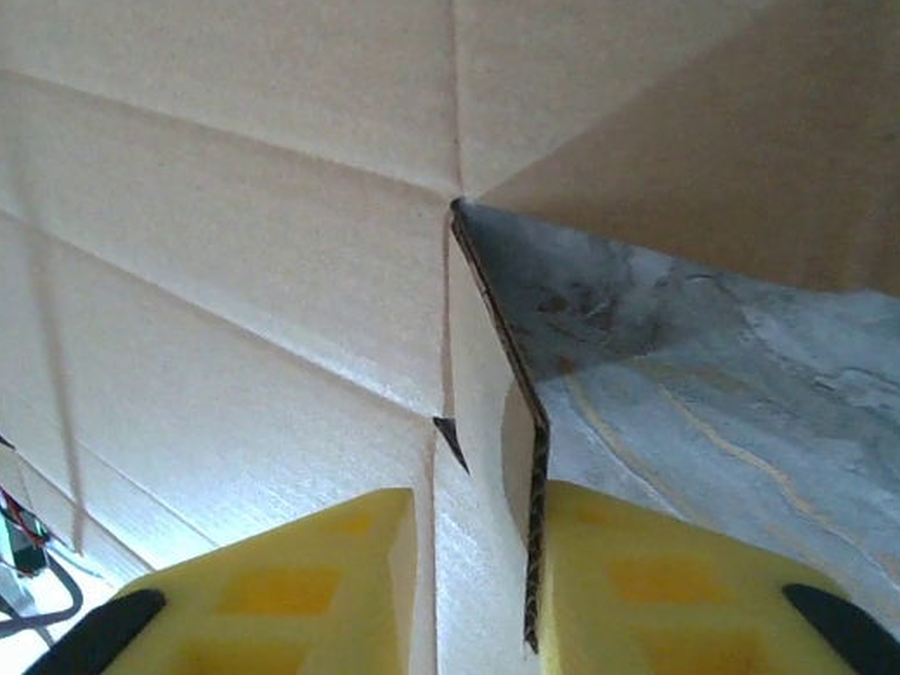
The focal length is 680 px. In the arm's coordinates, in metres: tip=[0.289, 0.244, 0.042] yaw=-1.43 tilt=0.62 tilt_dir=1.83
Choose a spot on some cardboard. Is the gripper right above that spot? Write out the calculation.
Cardboard: at (214, 77)
Going straight down, the gripper lands at: (571, 397)
Error right in the picture ~ -0.081 m
Error up in the picture ~ 0.044 m
Picture right, in the arm's axes = (cos(yaw), sin(yaw)) = (cos(-1.43), sin(-1.43)) = (0.140, -0.990)
Picture up, in the arm's axes = (-sin(yaw), cos(yaw)) = (0.990, 0.140)
Move = error right * picture right + error up * picture up = -0.081 * (0.140, -0.990) + 0.044 * (0.990, 0.140) = (0.032, 0.086) m
Goal = tip + move = (0.289, 0.244) + (0.032, 0.086) = (0.321, 0.330) m
Length of the move = sqrt(0.032**2 + 0.086**2) = 0.092 m
Lined up (within 0.02 m)? 0.092 >= 0.02, so no
